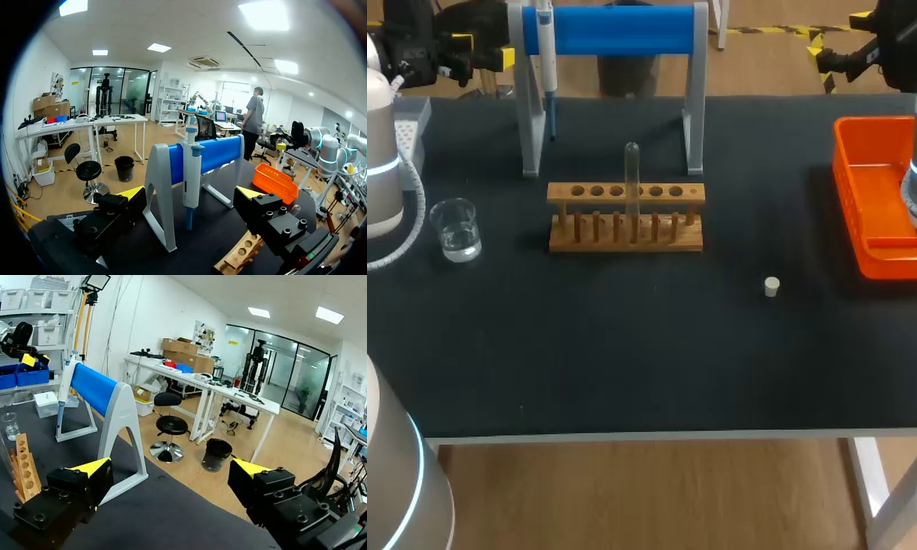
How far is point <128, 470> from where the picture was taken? 43 centimetres
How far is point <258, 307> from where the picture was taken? 336 centimetres
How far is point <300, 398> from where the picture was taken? 441 centimetres
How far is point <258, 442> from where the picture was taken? 240 centimetres
